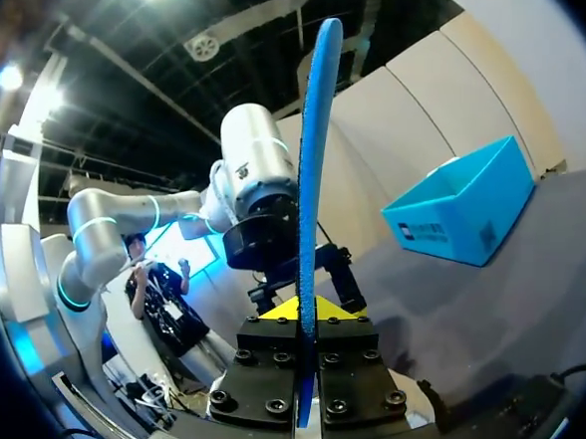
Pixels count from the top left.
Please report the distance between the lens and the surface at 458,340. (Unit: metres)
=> Its depth is about 0.170 metres.
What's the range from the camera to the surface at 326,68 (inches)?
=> 2.1 inches or so.
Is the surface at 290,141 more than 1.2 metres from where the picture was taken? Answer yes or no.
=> Yes.
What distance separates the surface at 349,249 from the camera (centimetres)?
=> 161.1 centimetres, roughly.
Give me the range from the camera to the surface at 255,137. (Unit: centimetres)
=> That's 27.5 centimetres.
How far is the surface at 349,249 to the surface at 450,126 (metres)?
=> 1.481 metres
